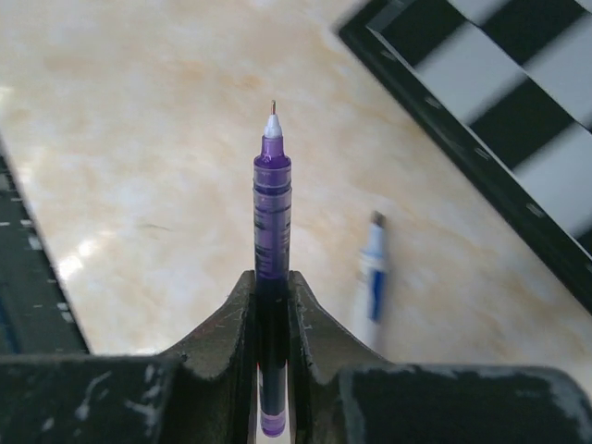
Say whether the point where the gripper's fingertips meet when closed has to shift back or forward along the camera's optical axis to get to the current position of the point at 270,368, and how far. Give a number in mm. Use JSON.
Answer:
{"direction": "back", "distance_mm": 23}

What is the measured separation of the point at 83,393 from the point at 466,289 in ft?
0.70

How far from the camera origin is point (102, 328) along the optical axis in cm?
29.1

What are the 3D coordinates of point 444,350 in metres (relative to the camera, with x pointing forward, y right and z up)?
(0.217, 0.080, -0.069)

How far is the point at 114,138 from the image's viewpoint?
0.30 meters

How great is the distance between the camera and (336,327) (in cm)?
9.3

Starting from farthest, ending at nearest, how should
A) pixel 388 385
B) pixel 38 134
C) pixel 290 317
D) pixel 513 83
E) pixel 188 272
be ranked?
1. pixel 38 134
2. pixel 188 272
3. pixel 513 83
4. pixel 290 317
5. pixel 388 385

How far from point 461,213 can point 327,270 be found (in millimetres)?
81

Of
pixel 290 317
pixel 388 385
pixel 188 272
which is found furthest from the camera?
pixel 188 272

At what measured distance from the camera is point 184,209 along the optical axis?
0.27 m

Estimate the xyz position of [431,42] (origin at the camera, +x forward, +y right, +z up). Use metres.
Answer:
(0.207, 0.070, 0.092)

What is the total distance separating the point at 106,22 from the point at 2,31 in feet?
0.39

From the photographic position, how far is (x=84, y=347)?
0.29 m

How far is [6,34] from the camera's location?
1.112ft

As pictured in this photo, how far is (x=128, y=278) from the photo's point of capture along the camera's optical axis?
0.28 m

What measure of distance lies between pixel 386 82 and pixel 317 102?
4.8 centimetres

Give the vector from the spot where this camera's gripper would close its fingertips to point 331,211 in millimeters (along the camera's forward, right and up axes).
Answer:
(92, 29, 28)

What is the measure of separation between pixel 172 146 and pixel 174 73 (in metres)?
0.05

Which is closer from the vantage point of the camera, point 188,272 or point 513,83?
point 513,83

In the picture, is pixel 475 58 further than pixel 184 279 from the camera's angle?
No

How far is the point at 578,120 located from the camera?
184mm

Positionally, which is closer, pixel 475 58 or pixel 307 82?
pixel 475 58

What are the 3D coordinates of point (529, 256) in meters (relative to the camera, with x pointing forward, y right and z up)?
(0.206, 0.120, -0.018)

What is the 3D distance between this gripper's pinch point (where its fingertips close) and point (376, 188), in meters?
0.11

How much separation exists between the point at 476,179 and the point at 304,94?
114mm

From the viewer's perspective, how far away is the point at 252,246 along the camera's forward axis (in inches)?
10.07

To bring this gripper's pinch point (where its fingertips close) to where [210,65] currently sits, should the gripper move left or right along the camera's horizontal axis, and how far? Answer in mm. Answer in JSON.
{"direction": "left", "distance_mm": 51}
